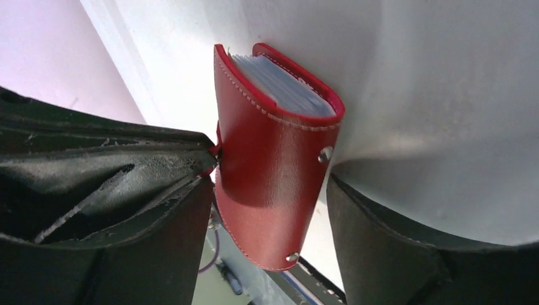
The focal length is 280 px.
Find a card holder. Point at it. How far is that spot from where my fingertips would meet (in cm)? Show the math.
Where the fingertips would meet: at (268, 183), depth: about 14.9 cm
Card holder: at (279, 125), depth: about 9.6 cm
Ahead = object depth - fingertip depth = 9.6 - 14.9 = -5.3 cm
Right of the fingertips: about 0.4 cm
Down from the fingertips: about -2.6 cm
Distance = sqrt(ahead^2 + right^2 + down^2) = sqrt((-5.3)^2 + 0.4^2 + (-2.6)^2) = 5.9 cm
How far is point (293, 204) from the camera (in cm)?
11.9
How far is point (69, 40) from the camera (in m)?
0.576
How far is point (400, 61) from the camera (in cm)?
8.8
